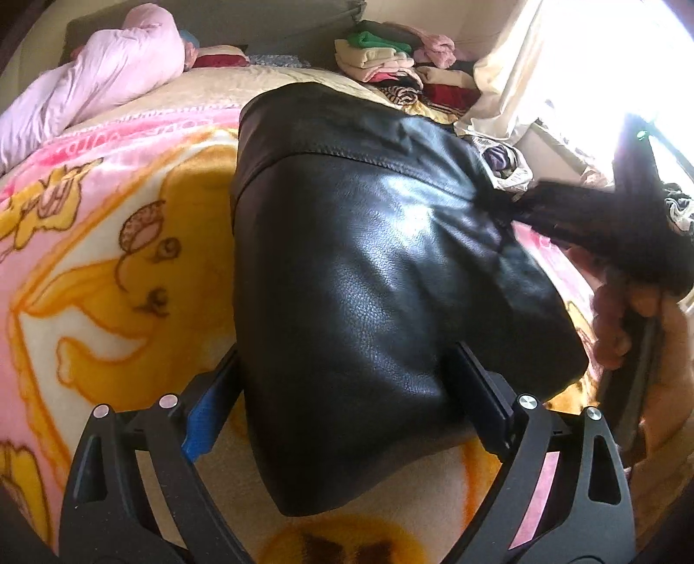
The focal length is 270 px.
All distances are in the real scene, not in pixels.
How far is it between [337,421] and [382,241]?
76mm

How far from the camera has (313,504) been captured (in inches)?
2.63

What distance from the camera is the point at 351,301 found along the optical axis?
9.7 cm

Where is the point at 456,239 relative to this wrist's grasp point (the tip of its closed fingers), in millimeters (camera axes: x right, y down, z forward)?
(65, -57, 17)

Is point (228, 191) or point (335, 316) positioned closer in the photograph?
point (335, 316)

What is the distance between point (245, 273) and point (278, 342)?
36mm

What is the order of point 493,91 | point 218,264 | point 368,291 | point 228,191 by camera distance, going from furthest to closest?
point 493,91 → point 228,191 → point 218,264 → point 368,291

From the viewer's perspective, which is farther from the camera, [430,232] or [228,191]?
[228,191]

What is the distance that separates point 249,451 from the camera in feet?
0.359

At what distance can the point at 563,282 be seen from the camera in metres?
0.303

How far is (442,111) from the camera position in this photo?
4.281 ft

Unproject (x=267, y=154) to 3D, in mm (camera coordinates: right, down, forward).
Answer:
(-42, -65, 128)

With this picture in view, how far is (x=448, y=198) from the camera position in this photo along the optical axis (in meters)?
0.161

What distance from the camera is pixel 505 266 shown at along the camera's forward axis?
0.496 ft

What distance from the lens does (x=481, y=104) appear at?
50.26 inches

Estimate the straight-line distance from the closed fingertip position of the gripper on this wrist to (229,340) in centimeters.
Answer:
7.3

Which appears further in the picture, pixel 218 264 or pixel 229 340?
pixel 218 264

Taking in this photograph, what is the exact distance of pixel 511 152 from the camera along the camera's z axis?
118.5cm

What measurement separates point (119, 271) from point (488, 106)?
6.071 ft

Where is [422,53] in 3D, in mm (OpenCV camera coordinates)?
(442, -1294, 1097)

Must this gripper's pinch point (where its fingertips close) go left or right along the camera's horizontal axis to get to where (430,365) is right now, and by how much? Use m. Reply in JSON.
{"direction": "right", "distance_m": 0.035}

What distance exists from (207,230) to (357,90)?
1.011 meters

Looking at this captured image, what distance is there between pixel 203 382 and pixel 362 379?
0.056m

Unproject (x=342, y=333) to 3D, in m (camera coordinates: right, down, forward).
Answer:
(-0.001, 0.019, 0.090)

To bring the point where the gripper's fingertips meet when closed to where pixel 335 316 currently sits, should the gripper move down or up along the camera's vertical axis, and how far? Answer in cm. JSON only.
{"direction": "up", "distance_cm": 2.1}

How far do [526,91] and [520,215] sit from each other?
168.2 cm

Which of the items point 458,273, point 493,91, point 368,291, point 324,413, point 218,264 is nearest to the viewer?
point 324,413
